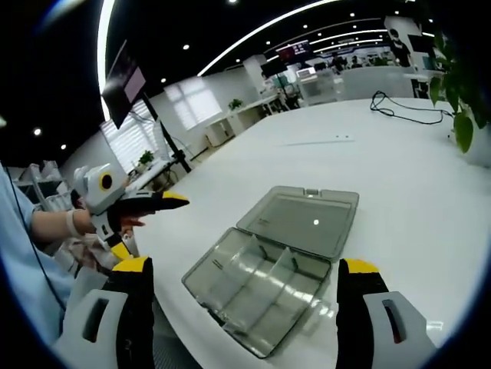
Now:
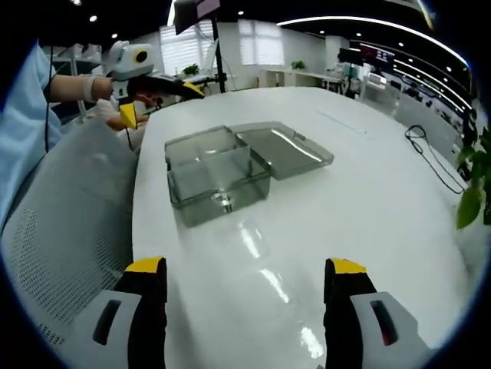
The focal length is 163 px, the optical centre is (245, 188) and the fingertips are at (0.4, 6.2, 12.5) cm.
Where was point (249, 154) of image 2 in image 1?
[290, 252]
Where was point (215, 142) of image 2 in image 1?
[233, 248]
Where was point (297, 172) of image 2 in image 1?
[345, 236]
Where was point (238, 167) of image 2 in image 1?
[286, 268]
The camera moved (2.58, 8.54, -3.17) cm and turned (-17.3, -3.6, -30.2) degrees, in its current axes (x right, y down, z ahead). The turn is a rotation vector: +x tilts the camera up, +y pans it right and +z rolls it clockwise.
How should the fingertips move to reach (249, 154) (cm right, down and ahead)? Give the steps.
Match in image 1: (290, 252)
Lens distortion: too large to triangulate
Depth by eye: about 21.4 cm
Right of the camera = (x - centre x) * depth / focal length = (249 - 245) * 21.4 / 163 = 0.5 cm
Down from the camera = (y - centre y) * depth / focal length = (154 - 188) * 21.4 / 163 = -4.5 cm
From the fingertips = (right, down, depth) - fingertips = (0.5, -4.5, 21.4) - (0.4, 6.2, 12.5) = (0.1, -10.7, 8.9) cm
Between the fingers? no
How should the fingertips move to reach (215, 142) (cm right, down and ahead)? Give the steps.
Match in image 1: (233, 248)
Lens distortion: small
Corrected for the turn = (233, 248) rotated by (17.3, 3.6, 30.2) degrees = (229, 188)
Disparity in y = 188 - 142 = 46 px
Pixels from centre = 188 - 188 = 0 px
Depth = (focal length * move down - pixels from centre * move ahead) / disparity = (163 * 8.54 - 0 * (-3.17)) / 46 = (1392.02 - 0) / 46 = 1392.02 / 46 = 30.3 cm
Right of the camera: about -5.8 cm
Down from the camera: about -8.8 cm
From the fingertips = (right, down, depth) - fingertips = (-5.8, -8.8, 30.3) - (0.4, 6.2, 12.5) = (-6.2, -15.0, 17.8) cm
Between the fingers? no
